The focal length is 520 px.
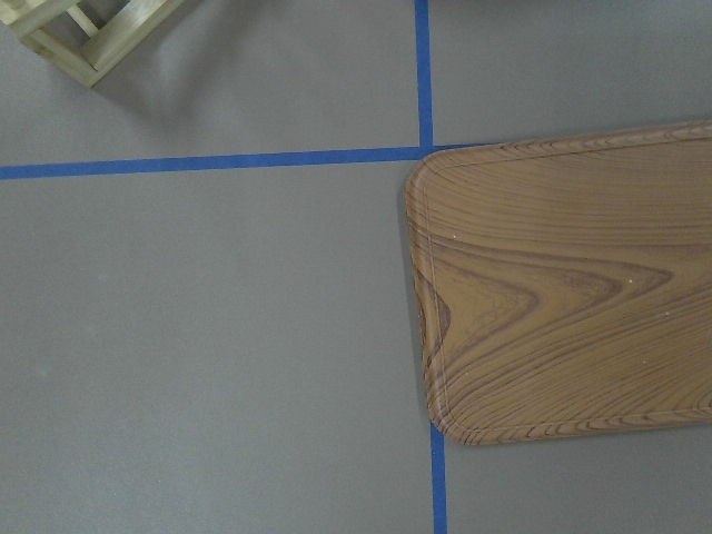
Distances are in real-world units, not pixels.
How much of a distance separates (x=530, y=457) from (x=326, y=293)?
0.641 ft

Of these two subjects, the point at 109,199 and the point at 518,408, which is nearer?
the point at 518,408

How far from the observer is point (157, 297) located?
39.9cm

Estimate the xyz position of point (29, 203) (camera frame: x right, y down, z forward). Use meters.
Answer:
(-0.256, -0.052, 0.403)

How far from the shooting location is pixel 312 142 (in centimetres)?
39.3

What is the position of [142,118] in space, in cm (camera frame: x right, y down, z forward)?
(-16.5, -11.7, 39.8)

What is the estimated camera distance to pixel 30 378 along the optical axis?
40.4cm

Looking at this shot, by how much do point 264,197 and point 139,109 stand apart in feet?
0.388

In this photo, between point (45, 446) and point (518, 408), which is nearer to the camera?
point (518, 408)

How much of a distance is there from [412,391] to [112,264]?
0.820ft

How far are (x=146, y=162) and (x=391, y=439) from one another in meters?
0.282

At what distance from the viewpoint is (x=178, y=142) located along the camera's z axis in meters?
0.398

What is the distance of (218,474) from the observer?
1.303 ft

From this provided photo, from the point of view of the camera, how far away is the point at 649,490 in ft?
1.252

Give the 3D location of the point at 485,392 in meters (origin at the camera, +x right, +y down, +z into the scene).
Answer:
(0.094, 0.089, 0.377)

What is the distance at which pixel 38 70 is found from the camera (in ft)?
1.316

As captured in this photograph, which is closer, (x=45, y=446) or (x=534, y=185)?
(x=534, y=185)

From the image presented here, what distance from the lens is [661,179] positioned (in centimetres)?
37.1

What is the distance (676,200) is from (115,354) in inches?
17.07

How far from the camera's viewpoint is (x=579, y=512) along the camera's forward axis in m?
0.384

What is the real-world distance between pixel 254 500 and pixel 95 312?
0.190m
